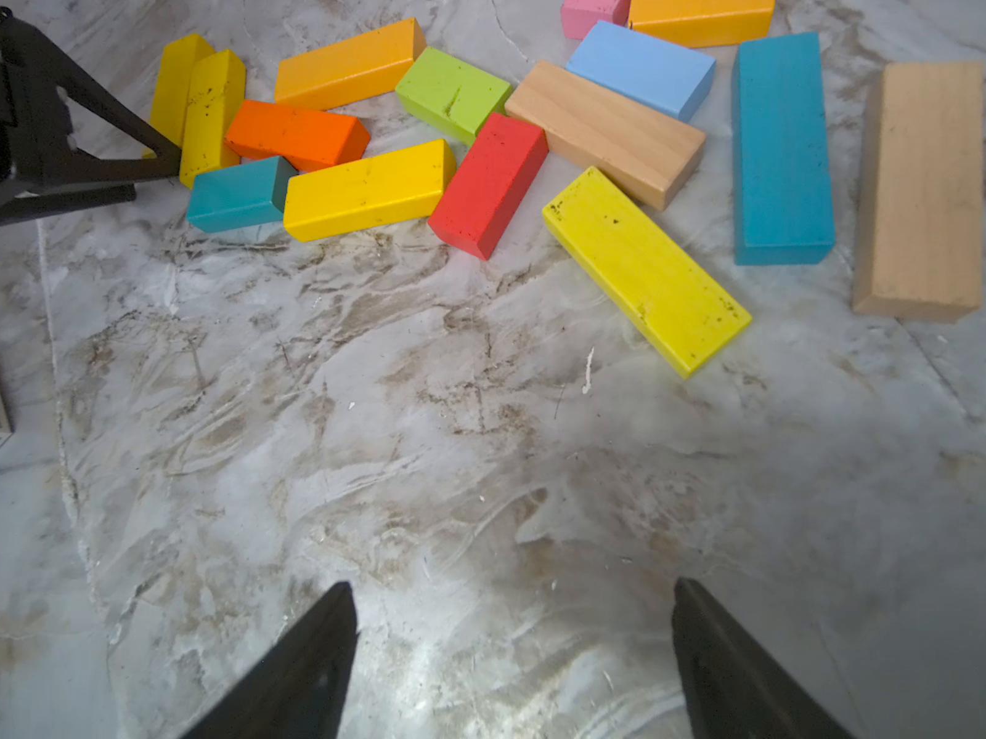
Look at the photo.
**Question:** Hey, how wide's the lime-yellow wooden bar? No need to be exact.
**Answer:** About 31mm.

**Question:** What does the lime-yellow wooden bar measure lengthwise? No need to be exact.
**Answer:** About 88mm.

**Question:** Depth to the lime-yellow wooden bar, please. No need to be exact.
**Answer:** About 160mm.

